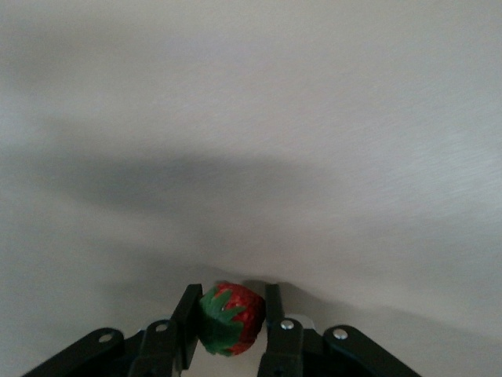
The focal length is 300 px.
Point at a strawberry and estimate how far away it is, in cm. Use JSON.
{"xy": [228, 317], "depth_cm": 12.8}
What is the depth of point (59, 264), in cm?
18.4
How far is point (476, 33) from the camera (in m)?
0.128
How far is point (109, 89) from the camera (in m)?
0.170
